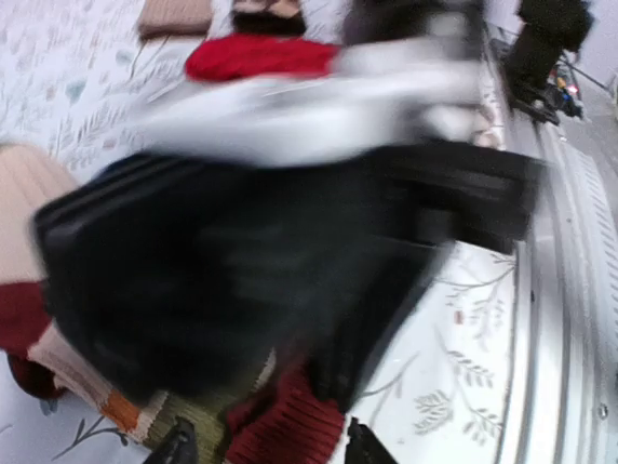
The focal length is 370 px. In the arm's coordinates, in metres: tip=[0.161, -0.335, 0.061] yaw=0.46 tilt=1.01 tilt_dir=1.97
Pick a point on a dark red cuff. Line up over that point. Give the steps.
Dark red cuff: pixel (289, 443)
Where the gripper would land: (259, 449)
Offset right in the image ≈ 0.009 m
Offset up in the image ≈ 0.001 m
Image right, in the arm's axes = (cos(yaw), sin(yaw)) = (cos(0.46), sin(0.46)) = (0.896, 0.444)
Image up, in the arm's axes = (-sin(yaw), cos(yaw)) = (-0.444, 0.896)
Move = offset right × image right + offset up × image up = 0.009 × (0.896, 0.444) + 0.001 × (-0.444, 0.896) = (0.008, 0.005) m
Goal = tip + move = (0.161, -0.335) + (0.008, 0.005) = (0.169, -0.330) m
Distance to move = √(0.008² + 0.005²) = 0.009 m
Lined up before moving (within 0.02 m)? 0.009 < 0.02, so yes
